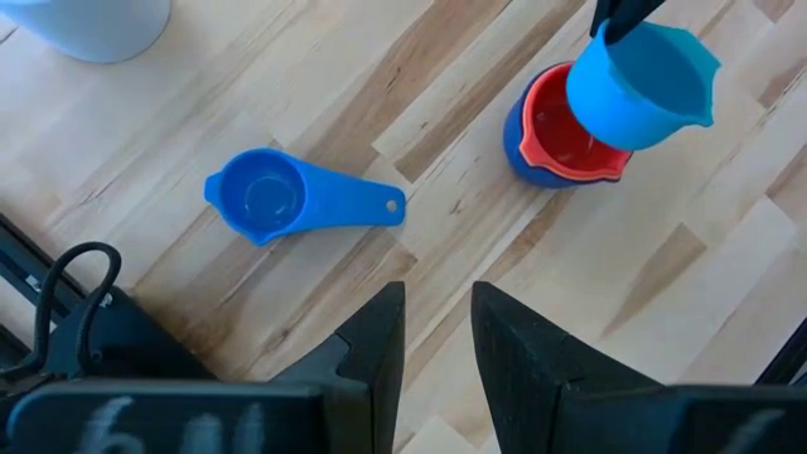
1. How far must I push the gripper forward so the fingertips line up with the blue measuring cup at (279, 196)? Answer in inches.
7.5
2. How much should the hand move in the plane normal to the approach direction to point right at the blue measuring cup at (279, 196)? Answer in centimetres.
left: 10.3 and down: 2.3
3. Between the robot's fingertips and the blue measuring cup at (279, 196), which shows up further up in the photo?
the blue measuring cup at (279, 196)
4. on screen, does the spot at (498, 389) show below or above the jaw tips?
below
